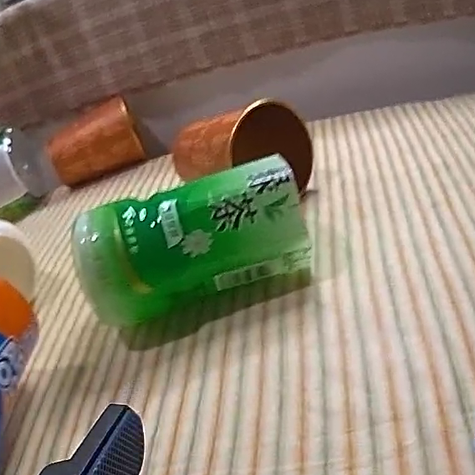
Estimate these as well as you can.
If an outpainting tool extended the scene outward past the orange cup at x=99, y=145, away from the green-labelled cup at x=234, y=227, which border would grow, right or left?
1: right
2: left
2
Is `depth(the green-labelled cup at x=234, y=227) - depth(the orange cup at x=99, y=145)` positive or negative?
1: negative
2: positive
1
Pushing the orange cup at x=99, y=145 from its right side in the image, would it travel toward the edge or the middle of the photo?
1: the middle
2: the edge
2
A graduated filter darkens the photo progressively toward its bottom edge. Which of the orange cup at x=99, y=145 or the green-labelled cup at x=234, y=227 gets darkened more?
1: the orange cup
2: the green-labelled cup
2
